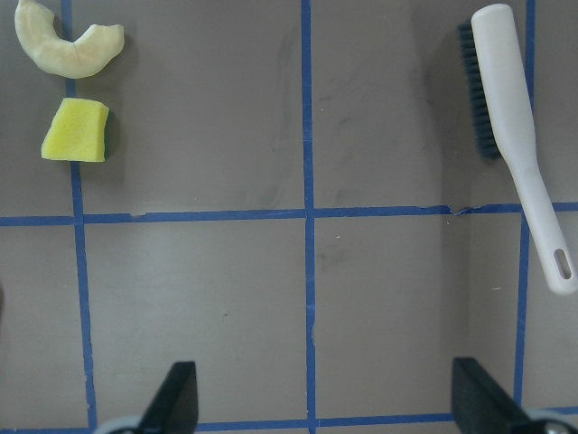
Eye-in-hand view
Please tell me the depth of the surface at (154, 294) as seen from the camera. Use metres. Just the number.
0.454

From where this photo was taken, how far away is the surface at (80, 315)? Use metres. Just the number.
0.454

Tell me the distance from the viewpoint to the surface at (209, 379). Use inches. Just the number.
18.3

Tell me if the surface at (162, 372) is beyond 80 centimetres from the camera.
nope

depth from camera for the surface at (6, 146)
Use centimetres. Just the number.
43.4

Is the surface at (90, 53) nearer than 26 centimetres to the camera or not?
nope

